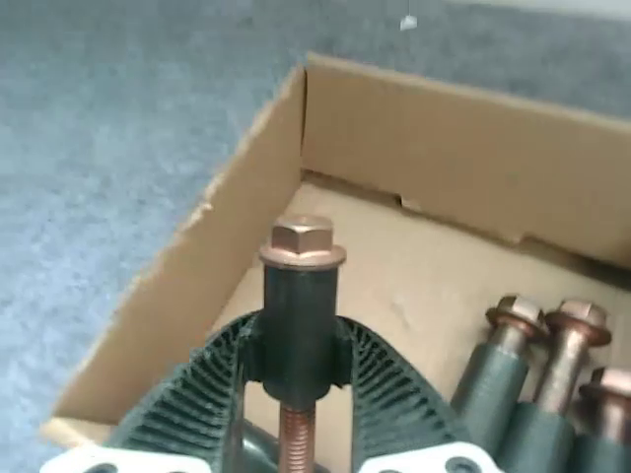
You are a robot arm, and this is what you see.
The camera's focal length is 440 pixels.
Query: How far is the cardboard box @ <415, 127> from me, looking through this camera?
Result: 166 millimetres
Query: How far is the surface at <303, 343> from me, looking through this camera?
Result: 104 millimetres
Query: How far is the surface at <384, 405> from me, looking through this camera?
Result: 88 millimetres
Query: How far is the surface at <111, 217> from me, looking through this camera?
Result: 212 millimetres
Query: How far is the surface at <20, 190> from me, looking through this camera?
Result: 228 millimetres
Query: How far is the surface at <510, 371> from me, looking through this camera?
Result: 140 millimetres
